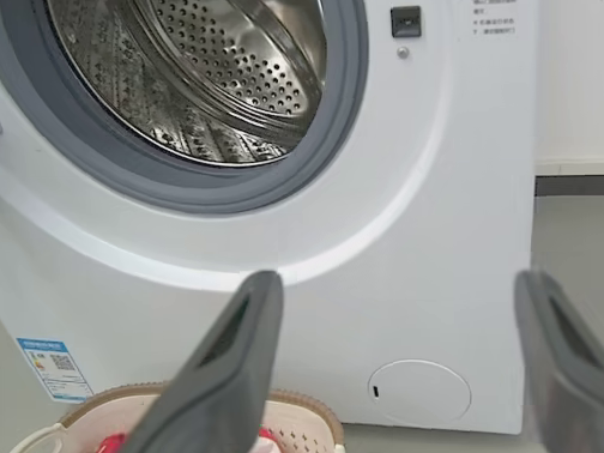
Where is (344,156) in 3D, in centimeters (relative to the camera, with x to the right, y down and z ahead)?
(3.6, -6.1, 51.7)

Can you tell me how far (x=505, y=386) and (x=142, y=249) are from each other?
1.319ft

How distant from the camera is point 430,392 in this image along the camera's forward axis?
0.625 m

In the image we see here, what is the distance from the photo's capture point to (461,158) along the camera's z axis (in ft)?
1.525

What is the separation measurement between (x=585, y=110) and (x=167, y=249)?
75.4 centimetres

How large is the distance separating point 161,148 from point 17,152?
13.2 cm

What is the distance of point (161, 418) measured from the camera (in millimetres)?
83

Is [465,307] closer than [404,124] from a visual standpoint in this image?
No

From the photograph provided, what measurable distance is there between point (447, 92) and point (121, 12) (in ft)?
1.938

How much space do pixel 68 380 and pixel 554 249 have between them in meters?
0.751

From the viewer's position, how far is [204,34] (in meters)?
0.885

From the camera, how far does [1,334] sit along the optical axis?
103.8 cm

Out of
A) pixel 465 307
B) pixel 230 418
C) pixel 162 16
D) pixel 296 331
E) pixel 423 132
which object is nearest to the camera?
pixel 230 418

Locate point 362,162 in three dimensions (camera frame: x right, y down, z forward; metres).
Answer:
(0.052, -0.056, 0.515)

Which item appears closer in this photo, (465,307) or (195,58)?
(465,307)

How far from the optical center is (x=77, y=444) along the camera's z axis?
62.2 centimetres

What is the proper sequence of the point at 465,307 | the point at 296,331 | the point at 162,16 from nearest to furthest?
the point at 465,307 → the point at 296,331 → the point at 162,16

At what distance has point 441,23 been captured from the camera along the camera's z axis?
429 mm

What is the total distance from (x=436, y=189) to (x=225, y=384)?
42.1cm

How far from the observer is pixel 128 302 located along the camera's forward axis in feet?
2.179

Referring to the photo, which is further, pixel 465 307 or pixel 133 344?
pixel 133 344

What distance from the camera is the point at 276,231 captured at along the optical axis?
57.9cm

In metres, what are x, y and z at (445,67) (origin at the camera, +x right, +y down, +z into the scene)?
(0.107, -0.120, 0.443)
